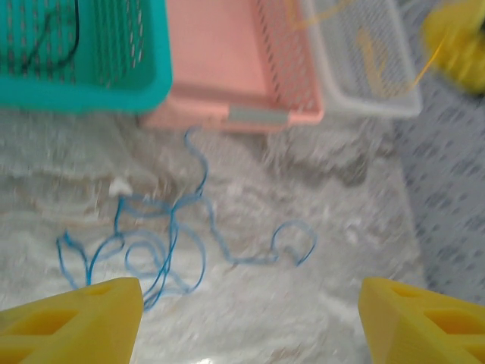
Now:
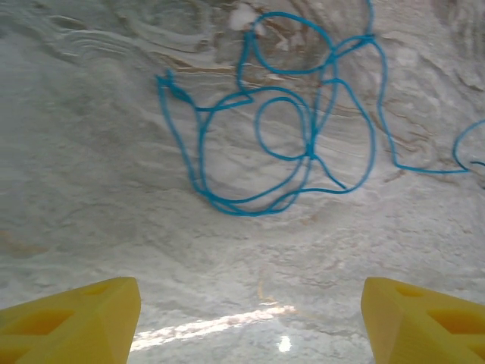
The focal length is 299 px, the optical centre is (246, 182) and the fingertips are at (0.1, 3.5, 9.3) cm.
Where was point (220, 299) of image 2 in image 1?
out of view
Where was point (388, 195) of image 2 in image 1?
[227, 281]
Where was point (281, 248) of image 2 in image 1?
[150, 333]
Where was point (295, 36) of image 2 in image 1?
[154, 191]
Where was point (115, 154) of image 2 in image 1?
[27, 293]
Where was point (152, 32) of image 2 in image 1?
[54, 207]
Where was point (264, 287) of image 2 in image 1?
[138, 362]
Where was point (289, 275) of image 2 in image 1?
[157, 351]
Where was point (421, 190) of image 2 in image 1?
[251, 274]
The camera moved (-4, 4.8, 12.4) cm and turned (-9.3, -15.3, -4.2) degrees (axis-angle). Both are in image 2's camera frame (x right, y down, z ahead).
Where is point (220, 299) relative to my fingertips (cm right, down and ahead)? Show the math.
Same point in image 1: out of view, so can't triangulate
Depth by eye ≈ 16.4 cm
Right of the camera = (x - centre x) × depth / focal length = (220 - 246) × 16.4 / 299 = -1.4 cm
Down from the camera = (y - centre y) × depth / focal length = (299 - 182) × 16.4 / 299 = 6.4 cm
Offset = (right, down, depth) - fingertips = (-1.4, 6.4, 16.4) - (0.1, 3.5, 9.3) = (-1.5, 2.9, 7.1) cm
If I closed now, would that point be between the fingertips? no
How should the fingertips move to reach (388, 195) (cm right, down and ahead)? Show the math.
Same point in image 1: (227, 281)
Lens distortion: small
With the camera's turn undone = (227, 281) rotated by (9.3, 15.3, 4.2) degrees = (302, 232)
Parallax in x = 302 - 388 = -86 px
Pixels from centre = 302 - 246 = 56 px
Depth = (focal length × move right - pixels from centre × move ahead) / parallax = (299 × (-4) - 56 × 12.4) / (-86) = (-1196 - 694.4) / (-86) = -1890.4 / (-86) = 22.0 cm
Right of the camera ≈ 10.6 cm
Down from the camera ≈ 1.0 cm
Offset = (right, down, depth) - fingertips = (10.6, 1.0, 22.0) - (0.1, 3.5, 9.3) = (10.5, -2.5, 12.7) cm
If I closed now, would that point be between the fingertips? no
